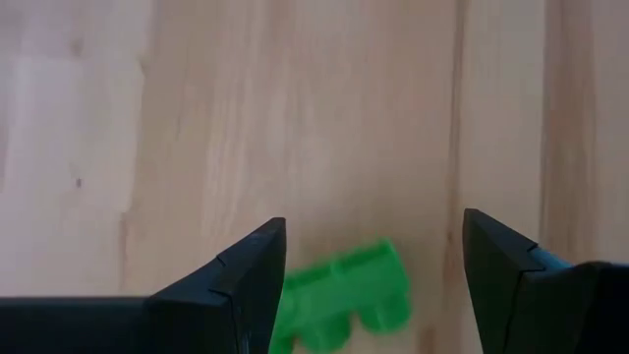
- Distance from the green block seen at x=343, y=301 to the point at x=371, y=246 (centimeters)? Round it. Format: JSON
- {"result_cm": 4}
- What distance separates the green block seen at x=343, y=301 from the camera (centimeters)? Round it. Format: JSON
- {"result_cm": 13}
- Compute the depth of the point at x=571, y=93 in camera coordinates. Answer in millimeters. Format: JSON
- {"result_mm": 159}
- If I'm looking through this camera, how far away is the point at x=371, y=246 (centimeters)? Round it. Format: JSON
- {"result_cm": 16}
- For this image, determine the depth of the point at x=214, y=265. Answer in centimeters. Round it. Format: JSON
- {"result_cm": 7}
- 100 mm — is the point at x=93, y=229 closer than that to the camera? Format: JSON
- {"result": false}
